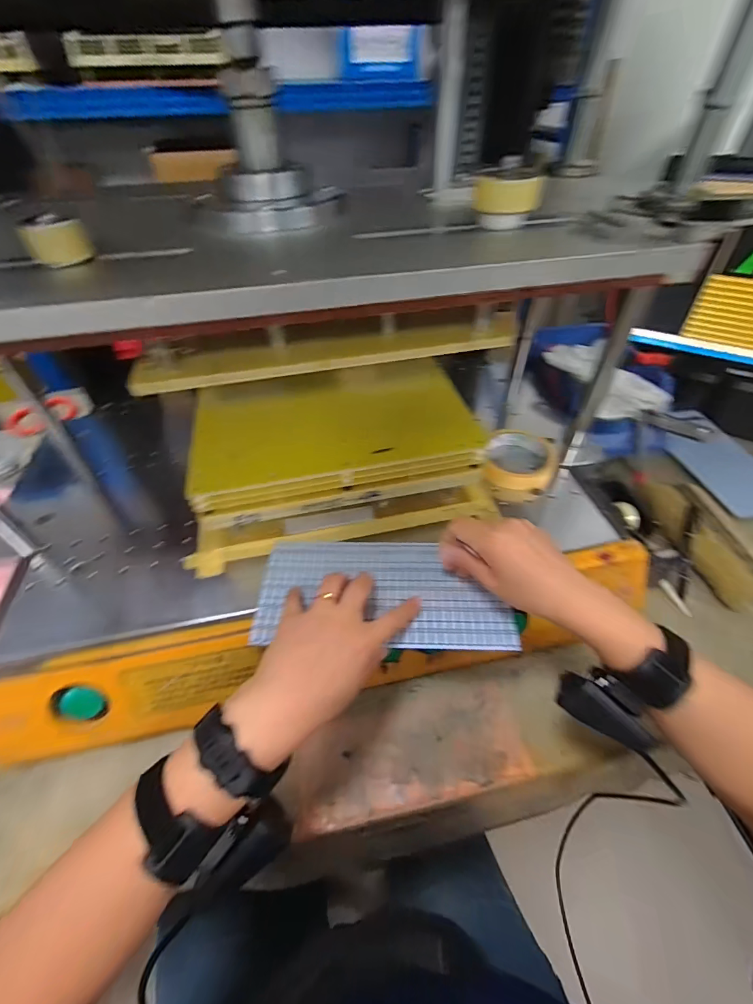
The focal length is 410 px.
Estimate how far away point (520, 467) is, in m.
0.496
